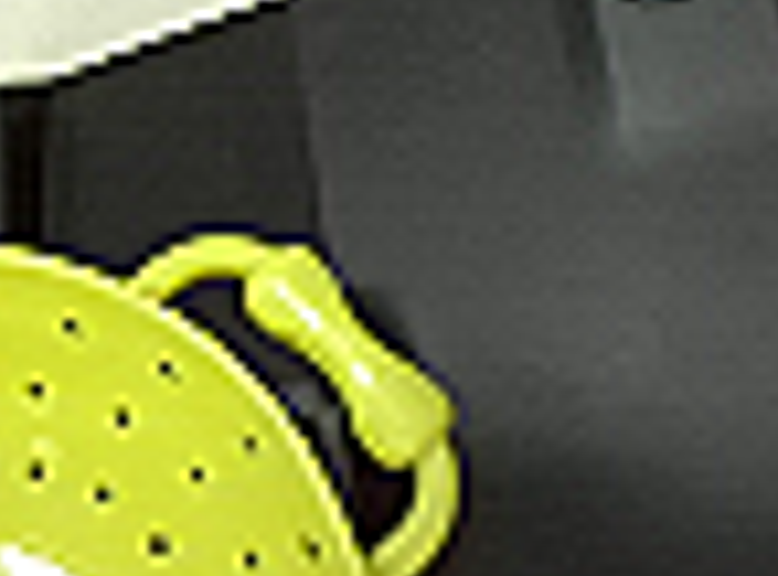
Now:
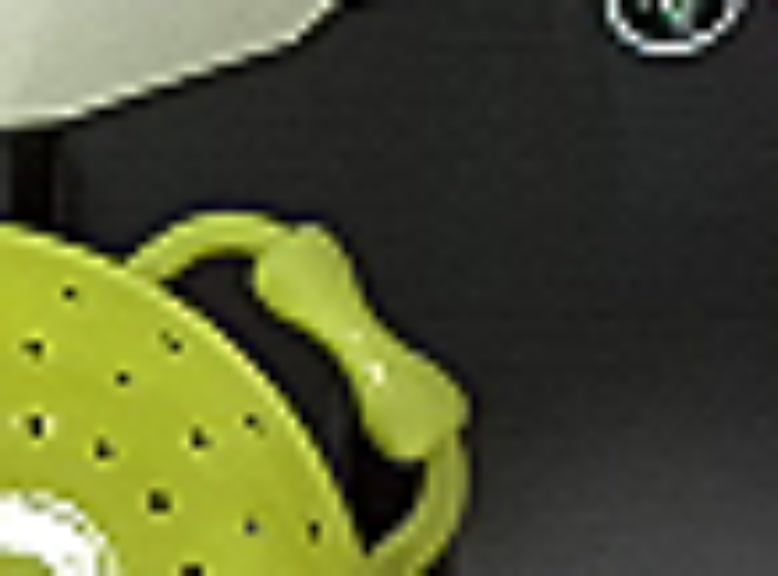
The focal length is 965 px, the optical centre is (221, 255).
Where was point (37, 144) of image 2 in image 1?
[27, 103]
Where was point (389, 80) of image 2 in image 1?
[377, 26]
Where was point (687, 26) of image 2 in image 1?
out of view
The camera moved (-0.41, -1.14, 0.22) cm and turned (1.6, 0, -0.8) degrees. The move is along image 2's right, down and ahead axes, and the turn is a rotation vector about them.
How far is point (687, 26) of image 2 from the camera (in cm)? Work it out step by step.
Match in image 1: out of view, so can't triangulate
Estimated depth ≈ 40.2 cm
